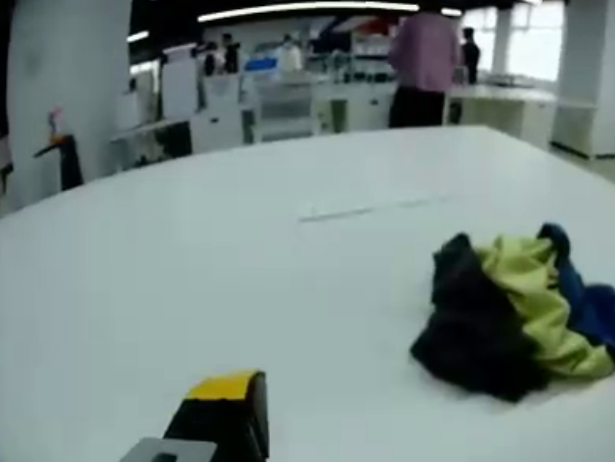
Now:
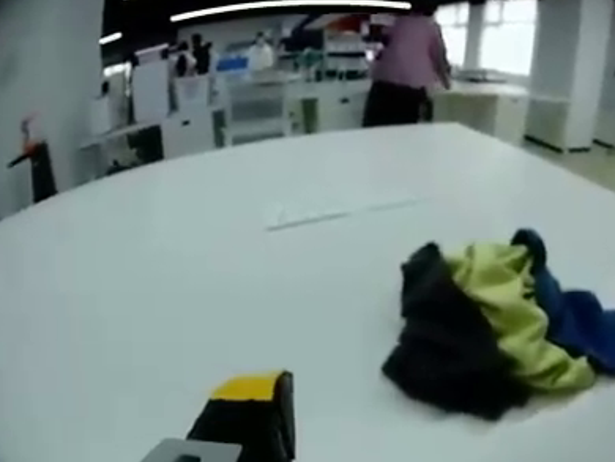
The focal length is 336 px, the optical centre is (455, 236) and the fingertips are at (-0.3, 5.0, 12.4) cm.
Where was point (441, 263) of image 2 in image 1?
[470, 253]
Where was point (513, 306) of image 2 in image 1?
[537, 294]
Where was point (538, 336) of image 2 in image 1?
[560, 322]
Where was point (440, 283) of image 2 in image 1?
[469, 271]
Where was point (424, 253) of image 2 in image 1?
[455, 243]
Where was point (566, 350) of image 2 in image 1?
[586, 338]
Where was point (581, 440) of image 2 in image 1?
[599, 426]
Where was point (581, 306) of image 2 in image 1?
[602, 300]
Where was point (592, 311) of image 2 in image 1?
[612, 305]
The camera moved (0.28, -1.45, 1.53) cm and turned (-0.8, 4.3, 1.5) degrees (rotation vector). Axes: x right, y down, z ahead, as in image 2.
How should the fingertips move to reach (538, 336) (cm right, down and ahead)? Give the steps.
In image 1: (560, 322)
Lens distortion: small
Corrected for the turn = (560, 322) rotated by (0.8, -4.3, -1.5) degrees = (535, 313)
Parallax in y = 313 - 336 = -23 px
Pixels from centre = 313 - 236 = 77 px
Depth = (focal length * move down - pixels from centre * move ahead) / parallax = (336 * (-1.45) - 77 * 1.53) / (-23) = (-487.2 - 117.81) / (-23) = -605.01 / (-23) = 26.3 cm
Right of the camera ~ 6.9 cm
Down from the camera ~ 8.3 cm
From the fingertips = (right, down, depth) - fingertips = (6.9, 8.3, 26.3) - (-0.3, 5.0, 12.4) = (7.2, 3.3, 13.9) cm
If I closed now, would that point be between the fingertips? no
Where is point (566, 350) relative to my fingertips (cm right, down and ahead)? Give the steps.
In image 1: (586, 338)
Lens distortion: large, but it has little effect on this depth
Corrected for the turn = (586, 338) rotated by (0.8, -4.3, -1.5) degrees = (560, 327)
Parallax in y = 327 - 350 = -23 px
Pixels from centre = 327 - 236 = 91 px
Depth = (focal length * move down - pixels from centre * move ahead) / parallax = (336 * (-1.45) - 91 * 1.53) / (-23) = (-487.2 - 139.23) / (-23) = -626.43 / (-23) = 27.2 cm
Right of the camera ~ 9.9 cm
Down from the camera ~ 10.1 cm
From the fingertips = (right, down, depth) - fingertips = (9.9, 10.1, 27.2) - (-0.3, 5.0, 12.4) = (10.2, 5.1, 14.8) cm
If I closed now, would that point be between the fingertips? no
